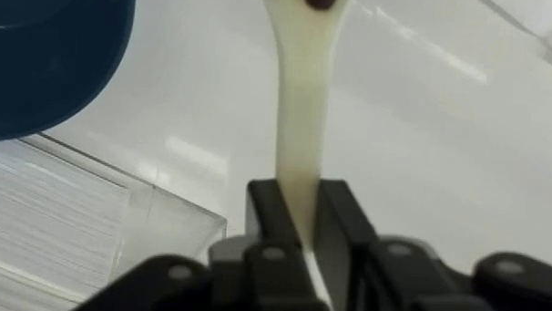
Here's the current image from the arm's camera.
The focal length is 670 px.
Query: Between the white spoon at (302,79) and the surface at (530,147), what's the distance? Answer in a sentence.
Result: The distance is about 0.263m.
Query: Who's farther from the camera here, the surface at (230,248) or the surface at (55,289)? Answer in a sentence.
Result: That would be the surface at (55,289).
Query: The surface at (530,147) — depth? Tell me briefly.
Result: About 0.394m.
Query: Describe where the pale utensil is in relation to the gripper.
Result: The pale utensil is between the black gripper's fingers.
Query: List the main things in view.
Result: Black gripper, pale utensil, dark blue round dish, clear container, white surface
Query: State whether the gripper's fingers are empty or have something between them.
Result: Something between them
